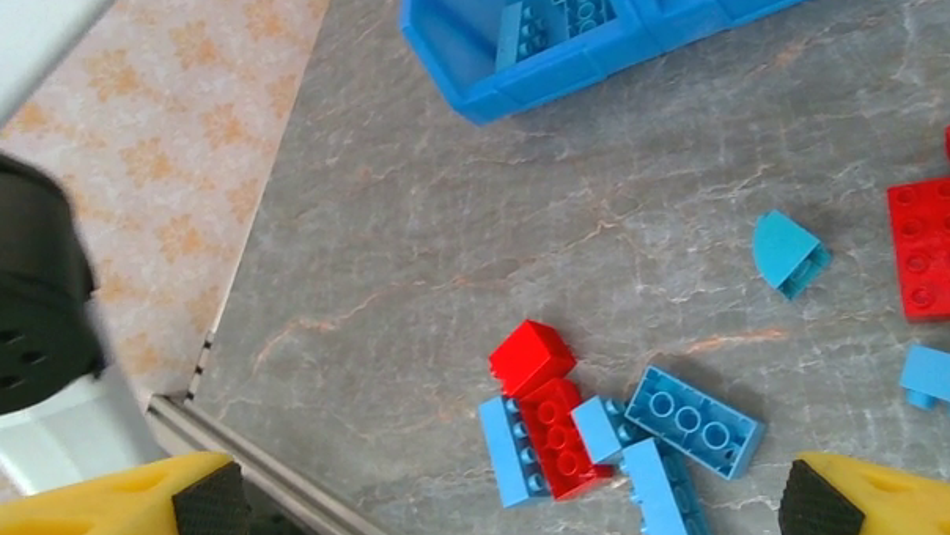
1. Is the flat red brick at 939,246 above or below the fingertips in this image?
The flat red brick at 939,246 appears above the fingertips in the image.
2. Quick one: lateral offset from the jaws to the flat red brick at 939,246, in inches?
7.7 in to the right.
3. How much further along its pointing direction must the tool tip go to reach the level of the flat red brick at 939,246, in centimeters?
It's 18.0 cm.
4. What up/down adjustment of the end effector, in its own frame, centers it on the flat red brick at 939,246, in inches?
Move the gripper 1.9 in down.
